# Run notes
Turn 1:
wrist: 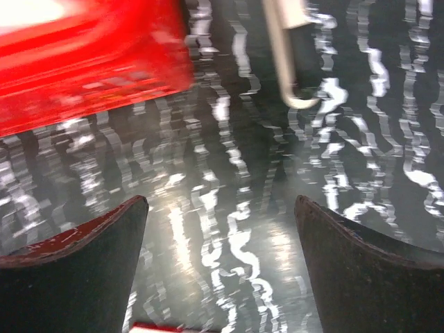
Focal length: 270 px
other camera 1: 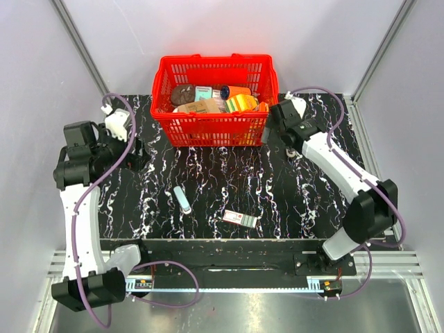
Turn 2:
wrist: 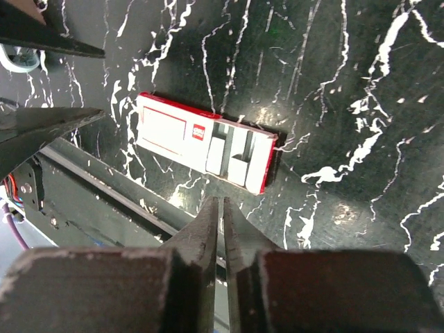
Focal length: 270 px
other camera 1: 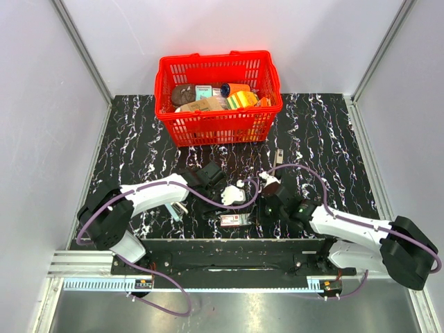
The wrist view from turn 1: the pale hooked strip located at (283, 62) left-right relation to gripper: right
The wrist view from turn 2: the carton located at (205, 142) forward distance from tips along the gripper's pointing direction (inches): 2
